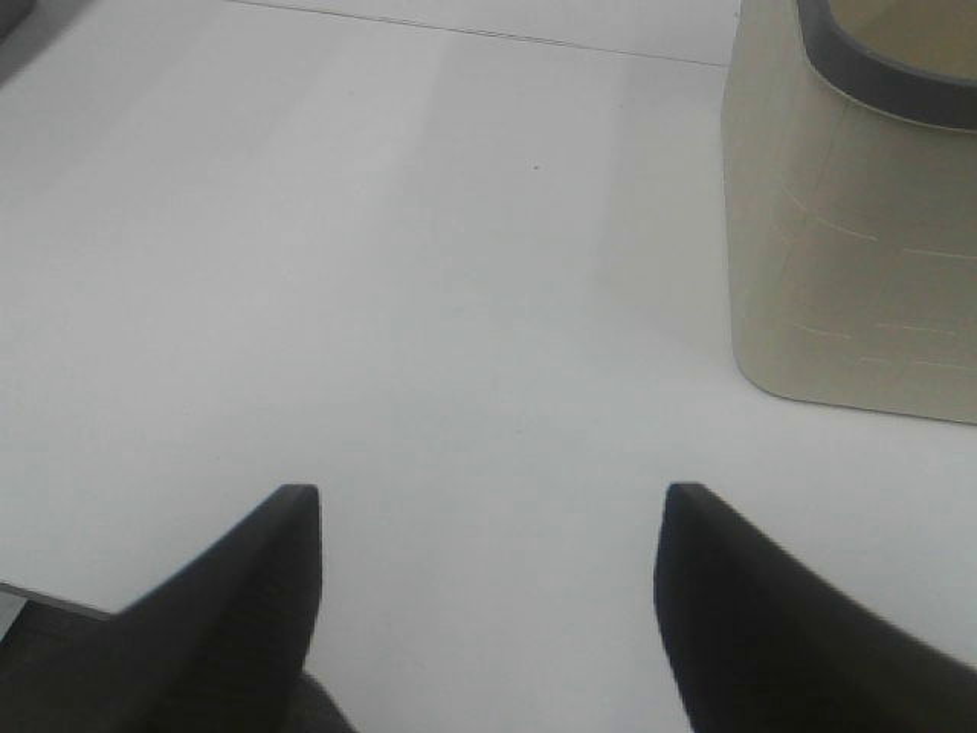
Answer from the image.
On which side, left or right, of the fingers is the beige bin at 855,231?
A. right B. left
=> A
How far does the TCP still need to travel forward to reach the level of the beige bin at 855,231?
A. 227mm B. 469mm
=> A
